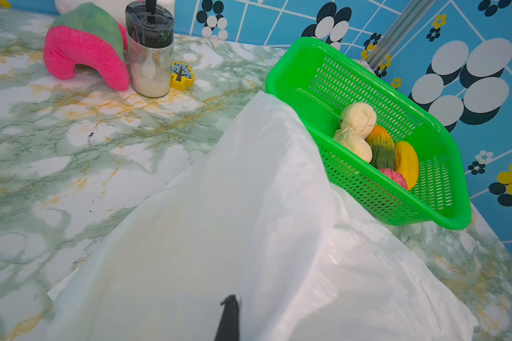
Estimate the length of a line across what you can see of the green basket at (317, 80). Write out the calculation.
Physical size ≈ 37.6 cm
Opposite edges: (274, 66), (471, 217)
Size in the image = √((471 − 274)² + (217 − 66)²) = 248 px
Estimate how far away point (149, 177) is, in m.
0.313
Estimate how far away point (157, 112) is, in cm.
37.0
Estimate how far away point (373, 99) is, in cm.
48.5
